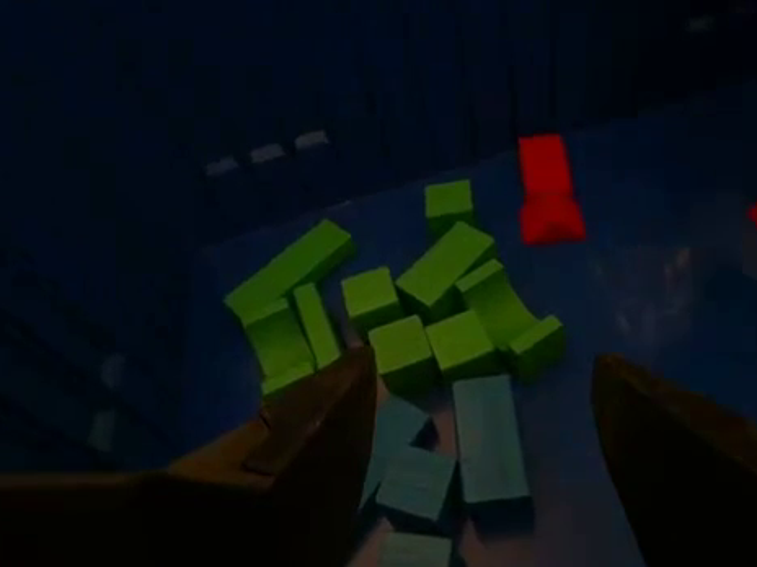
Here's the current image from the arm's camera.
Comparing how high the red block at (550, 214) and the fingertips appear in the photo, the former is higher.
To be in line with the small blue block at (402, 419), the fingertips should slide 2 centimeters to the left.
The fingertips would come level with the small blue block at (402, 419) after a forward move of 13 centimeters.
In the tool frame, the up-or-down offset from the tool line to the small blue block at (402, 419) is 10 centimeters down.
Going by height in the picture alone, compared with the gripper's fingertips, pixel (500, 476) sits lower.
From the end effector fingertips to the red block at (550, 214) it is 25 centimeters.
